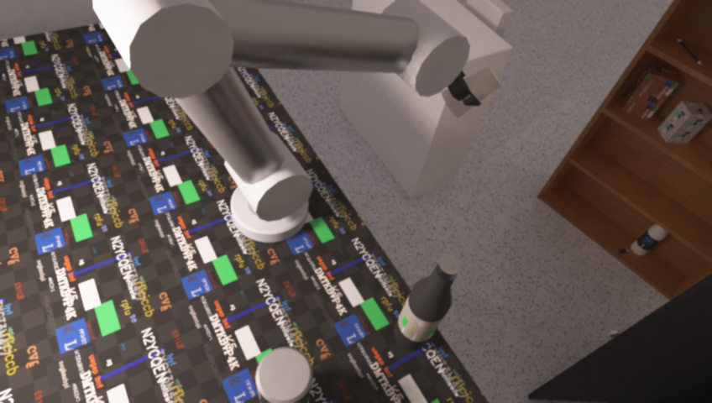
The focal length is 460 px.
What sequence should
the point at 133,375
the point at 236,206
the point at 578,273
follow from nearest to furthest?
the point at 133,375, the point at 236,206, the point at 578,273

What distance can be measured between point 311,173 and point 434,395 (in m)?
0.487

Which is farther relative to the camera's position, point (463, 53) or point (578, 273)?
point (578, 273)

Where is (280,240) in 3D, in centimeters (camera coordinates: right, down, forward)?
(-14.0, 7.2, 84.0)

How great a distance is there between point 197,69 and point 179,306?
16.58 inches

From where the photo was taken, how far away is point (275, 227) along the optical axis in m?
0.822

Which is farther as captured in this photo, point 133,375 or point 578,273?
point 578,273

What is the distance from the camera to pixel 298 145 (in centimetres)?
100.0

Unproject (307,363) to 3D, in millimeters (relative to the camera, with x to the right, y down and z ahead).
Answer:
(-64, 216, 607)

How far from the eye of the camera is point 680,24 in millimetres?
1462

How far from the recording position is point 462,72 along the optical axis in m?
0.984

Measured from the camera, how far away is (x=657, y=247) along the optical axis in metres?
1.885

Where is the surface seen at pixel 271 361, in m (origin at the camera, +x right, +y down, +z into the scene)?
(-0.112, 0.212, 0.603)

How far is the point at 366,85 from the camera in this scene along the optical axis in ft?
6.369

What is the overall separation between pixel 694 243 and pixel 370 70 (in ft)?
5.094

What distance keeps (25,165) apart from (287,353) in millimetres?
667

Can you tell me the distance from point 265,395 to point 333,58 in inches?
17.51

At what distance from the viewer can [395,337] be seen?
759mm

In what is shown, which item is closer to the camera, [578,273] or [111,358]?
[111,358]

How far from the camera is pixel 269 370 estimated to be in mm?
596

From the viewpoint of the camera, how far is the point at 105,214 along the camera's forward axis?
2.743ft

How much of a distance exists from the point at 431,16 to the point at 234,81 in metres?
0.325

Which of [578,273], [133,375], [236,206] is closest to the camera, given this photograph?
[133,375]
